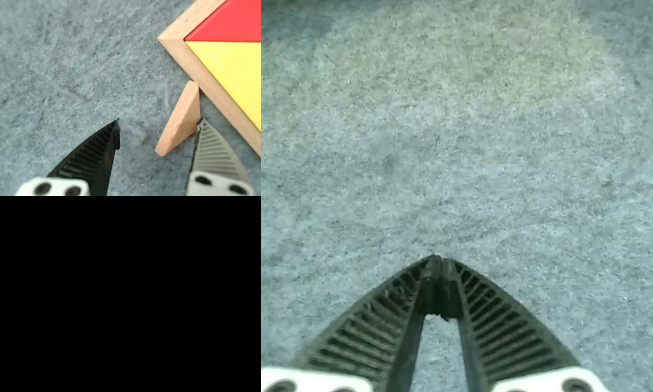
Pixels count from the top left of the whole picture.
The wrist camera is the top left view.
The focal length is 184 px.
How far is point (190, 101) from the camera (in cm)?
10.6
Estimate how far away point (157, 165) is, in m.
0.139
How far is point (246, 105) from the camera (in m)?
0.107
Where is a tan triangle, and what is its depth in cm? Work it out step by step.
Location: (181, 118)
Opposite edges: (169, 151), (199, 90)
Size in pixels = √((199 − 169)² + (151 − 90)²) = 68 px
Real size ≈ 4.2 cm
Distance = focal length × real size / size in pixels = 184 × 4.2 / 68 = 11.4 cm
